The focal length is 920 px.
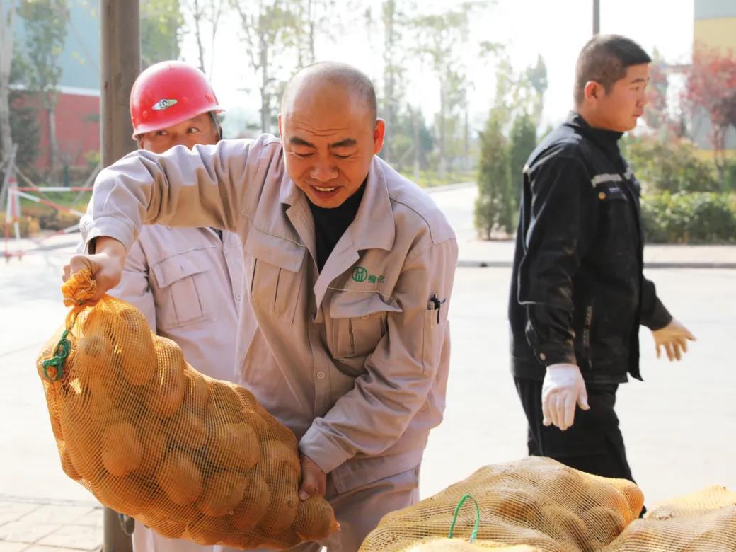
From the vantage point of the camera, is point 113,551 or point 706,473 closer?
point 113,551

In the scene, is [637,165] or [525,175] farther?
[637,165]

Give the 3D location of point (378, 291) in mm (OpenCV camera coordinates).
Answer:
(27, 37, 2225)

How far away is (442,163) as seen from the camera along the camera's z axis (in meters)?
47.3

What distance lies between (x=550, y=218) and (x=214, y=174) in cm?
141

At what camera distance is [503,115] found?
952 inches

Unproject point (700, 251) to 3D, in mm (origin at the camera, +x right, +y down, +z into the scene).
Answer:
(6226, -458, 17164)

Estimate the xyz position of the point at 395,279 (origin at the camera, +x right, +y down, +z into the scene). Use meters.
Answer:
(0.07, 0.01, 2.22)

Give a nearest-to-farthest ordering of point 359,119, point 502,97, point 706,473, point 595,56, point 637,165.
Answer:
1. point 359,119
2. point 595,56
3. point 706,473
4. point 637,165
5. point 502,97

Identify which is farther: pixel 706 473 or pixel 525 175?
pixel 706 473

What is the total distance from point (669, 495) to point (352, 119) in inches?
144

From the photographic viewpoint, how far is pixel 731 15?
1238 inches

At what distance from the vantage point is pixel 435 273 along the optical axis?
7.32ft

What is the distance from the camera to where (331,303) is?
2.22 m

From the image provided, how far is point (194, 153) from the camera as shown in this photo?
2.29 metres

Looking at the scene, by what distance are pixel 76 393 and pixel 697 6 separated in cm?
3413

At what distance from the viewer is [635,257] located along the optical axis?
10.9 ft

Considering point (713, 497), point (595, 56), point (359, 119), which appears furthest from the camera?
point (595, 56)

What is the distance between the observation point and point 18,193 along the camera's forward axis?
19623 mm

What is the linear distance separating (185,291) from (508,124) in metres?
20.6

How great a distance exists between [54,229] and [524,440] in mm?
19165

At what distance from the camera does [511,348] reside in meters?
3.53

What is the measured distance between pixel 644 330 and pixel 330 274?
8.40m
